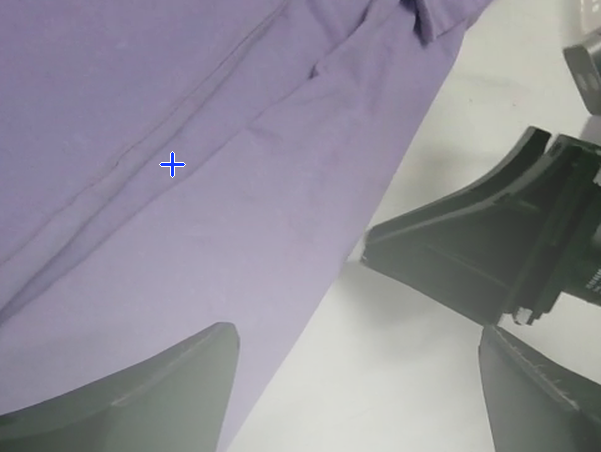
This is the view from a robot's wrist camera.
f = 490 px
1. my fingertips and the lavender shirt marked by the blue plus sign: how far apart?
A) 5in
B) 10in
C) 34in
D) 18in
A
